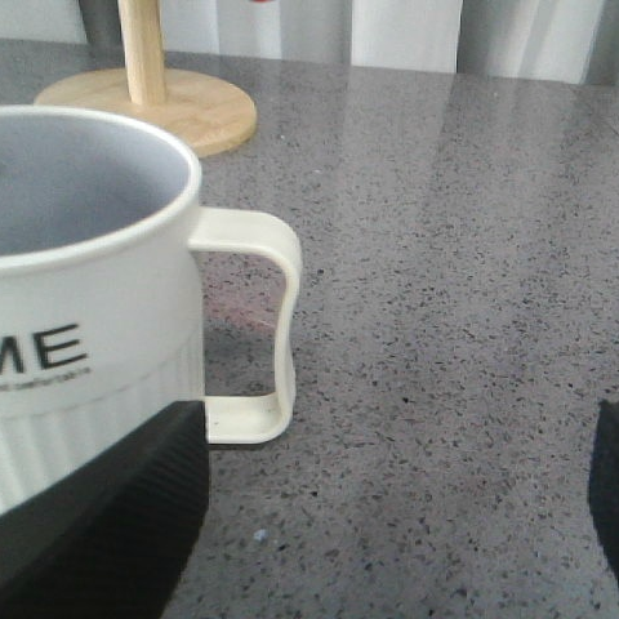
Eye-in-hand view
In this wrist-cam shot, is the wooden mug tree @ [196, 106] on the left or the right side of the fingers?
left
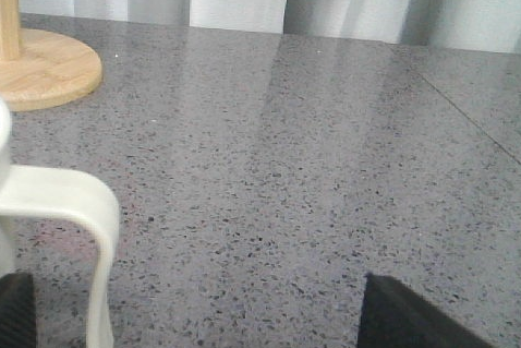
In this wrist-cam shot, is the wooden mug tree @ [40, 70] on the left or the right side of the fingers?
left
